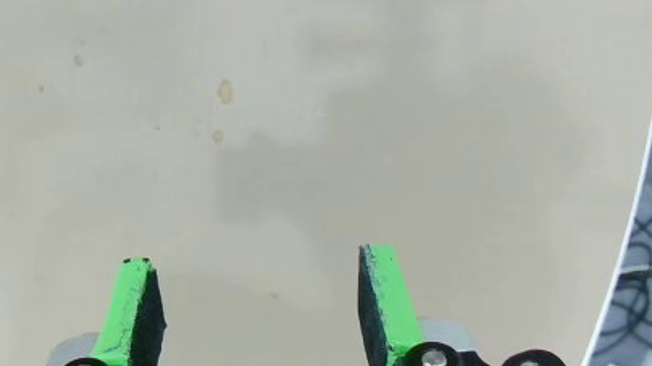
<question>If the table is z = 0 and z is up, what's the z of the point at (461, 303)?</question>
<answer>Its height is 0 mm.</answer>
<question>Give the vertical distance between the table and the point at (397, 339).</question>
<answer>Its height is 178 mm.</answer>
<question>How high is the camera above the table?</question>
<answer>It's 281 mm up.</answer>
